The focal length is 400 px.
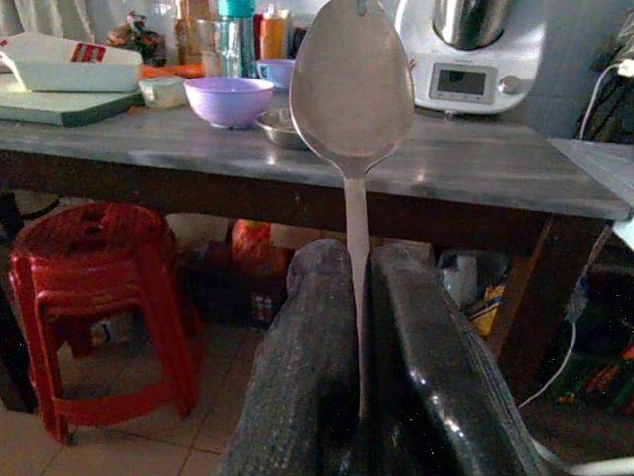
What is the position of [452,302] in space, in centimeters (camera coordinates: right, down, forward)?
(2.5, 1.2, 7.3)

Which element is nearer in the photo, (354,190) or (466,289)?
(354,190)

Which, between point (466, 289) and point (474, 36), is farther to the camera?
point (466, 289)

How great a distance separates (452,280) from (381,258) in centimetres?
103.2

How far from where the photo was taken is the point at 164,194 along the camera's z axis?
54.8 centimetres

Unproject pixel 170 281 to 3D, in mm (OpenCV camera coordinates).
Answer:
(-317, 94, 866)

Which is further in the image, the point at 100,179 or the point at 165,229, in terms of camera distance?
the point at 165,229

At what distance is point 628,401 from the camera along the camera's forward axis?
1.007 meters

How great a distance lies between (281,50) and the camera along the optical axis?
102.8cm

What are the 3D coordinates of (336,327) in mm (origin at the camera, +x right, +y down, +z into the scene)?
(3, 15, 66)

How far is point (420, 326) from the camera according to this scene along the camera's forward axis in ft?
0.214

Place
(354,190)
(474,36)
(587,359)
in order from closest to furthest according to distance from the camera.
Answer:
(354,190) < (474,36) < (587,359)

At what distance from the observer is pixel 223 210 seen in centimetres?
55.3

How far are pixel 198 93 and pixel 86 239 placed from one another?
0.438 m

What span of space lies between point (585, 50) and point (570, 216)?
74.3cm

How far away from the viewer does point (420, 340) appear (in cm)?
6.3

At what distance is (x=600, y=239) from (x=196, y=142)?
21.35 inches

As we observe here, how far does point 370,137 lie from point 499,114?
86.1 cm

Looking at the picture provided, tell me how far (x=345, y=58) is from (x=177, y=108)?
704 millimetres

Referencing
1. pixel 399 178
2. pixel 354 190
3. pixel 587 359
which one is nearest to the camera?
pixel 354 190

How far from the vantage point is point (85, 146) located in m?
0.534

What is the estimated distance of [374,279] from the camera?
85mm

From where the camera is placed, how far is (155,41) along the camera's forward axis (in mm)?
1006
